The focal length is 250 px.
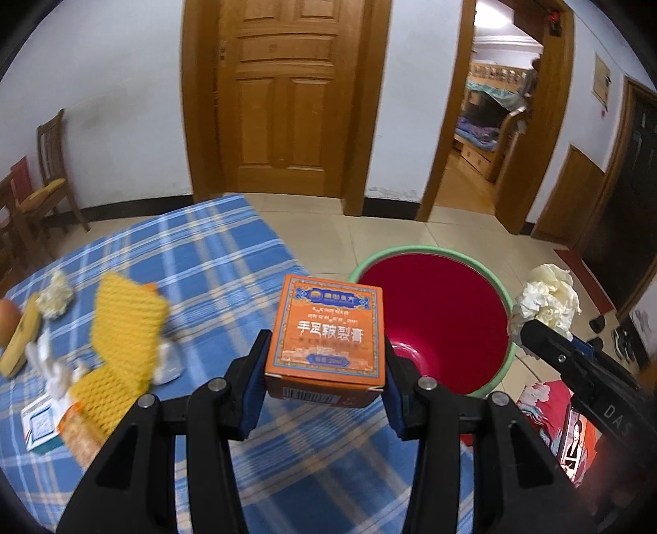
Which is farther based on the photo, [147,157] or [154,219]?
[147,157]

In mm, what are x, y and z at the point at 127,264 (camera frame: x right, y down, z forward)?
(-263, -9, 260)

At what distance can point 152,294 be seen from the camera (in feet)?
0.524

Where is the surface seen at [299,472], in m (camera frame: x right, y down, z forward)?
(-0.018, 0.139, 0.133)

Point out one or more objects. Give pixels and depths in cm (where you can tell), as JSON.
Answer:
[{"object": "small white-and-teal box", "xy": [39, 427]}, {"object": "yellow foam fruit net", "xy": [123, 329]}, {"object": "crumpled paper wad", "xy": [54, 294]}, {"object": "red bucket", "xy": [444, 321], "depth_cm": 41.5}, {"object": "orange carton", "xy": [327, 333], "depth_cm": 9.2}]

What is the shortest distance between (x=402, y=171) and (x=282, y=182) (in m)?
0.725

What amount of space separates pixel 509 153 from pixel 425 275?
211.7cm

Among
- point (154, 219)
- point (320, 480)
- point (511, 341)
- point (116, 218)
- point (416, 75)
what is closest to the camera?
point (320, 480)

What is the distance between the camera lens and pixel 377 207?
1399mm

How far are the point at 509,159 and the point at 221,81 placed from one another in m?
2.229

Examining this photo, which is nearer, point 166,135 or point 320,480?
point 320,480

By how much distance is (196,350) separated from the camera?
195 mm

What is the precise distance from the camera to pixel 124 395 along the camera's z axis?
0.446 feet

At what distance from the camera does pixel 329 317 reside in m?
0.096

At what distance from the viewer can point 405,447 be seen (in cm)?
14.9

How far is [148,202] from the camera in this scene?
125.3 centimetres

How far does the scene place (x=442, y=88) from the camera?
2.973ft

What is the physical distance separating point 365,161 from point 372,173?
8.6 cm
